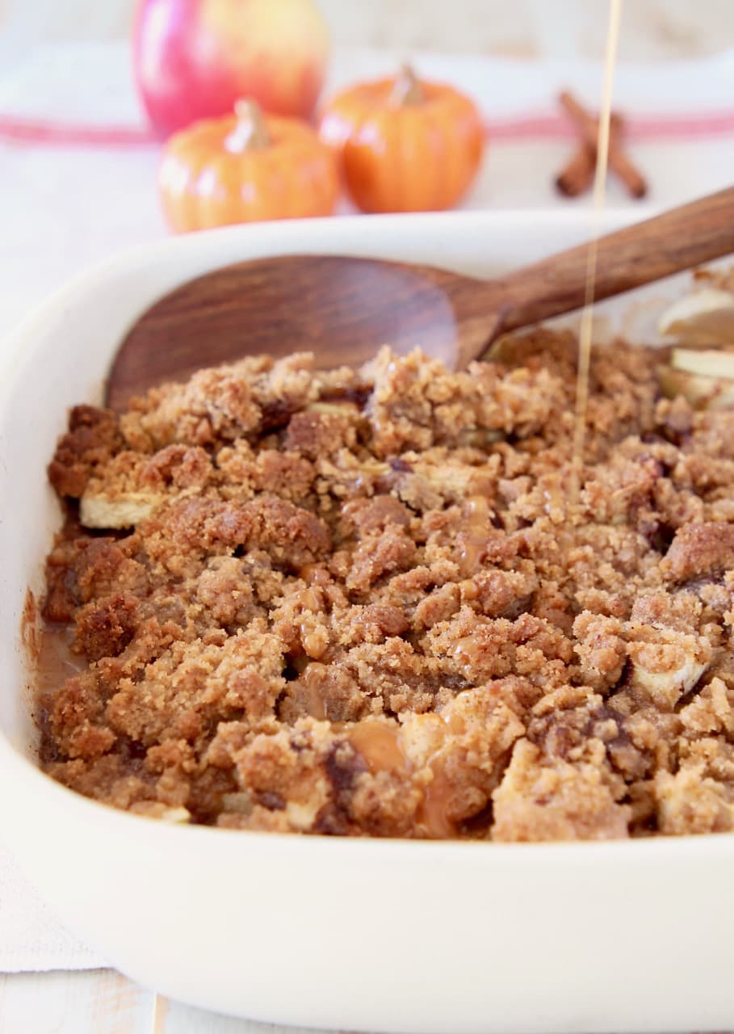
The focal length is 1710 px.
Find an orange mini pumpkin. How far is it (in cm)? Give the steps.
Location: (245, 170)
Edge pixels: (158, 177), (336, 165)
Apparent span = sqrt((336 - 158)^2 + (177 - 165)^2) = 178 px
Physical span: about 6.6 cm
Distance from the camera = focal length * physical span / apparent span = 1710 * 6.6 / 178 = 63.4 cm
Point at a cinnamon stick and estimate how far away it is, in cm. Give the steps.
Location: (614, 144)
Edge pixels: (564, 91), (646, 192)
Apparent span = sqrt((646 - 564)^2 + (192 - 91)^2) = 130 px
Physical span: about 5.2 cm
Distance from the camera = focal length * physical span / apparent span = 1710 * 5.2 / 130 = 68.4 cm
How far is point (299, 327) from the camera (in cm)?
53.7
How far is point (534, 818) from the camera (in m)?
0.41
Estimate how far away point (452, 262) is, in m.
0.55
